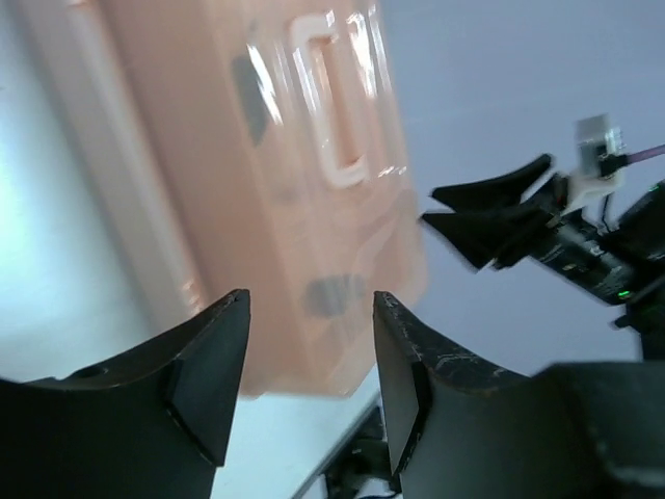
From where the camera is, is the surface at (345, 244) the more distant one compared to the surface at (424, 115)?
A) Yes B) No
-> B
Which one's further back, the surface at (344, 220) or the surface at (118, 347)?
A) the surface at (118, 347) B) the surface at (344, 220)
-> A
Please determine how far apart the surface at (424, 115) and the surface at (118, 347) are.
A) 2.23 metres B) 0.36 metres C) 0.66 metres D) 1.21 metres
-> C
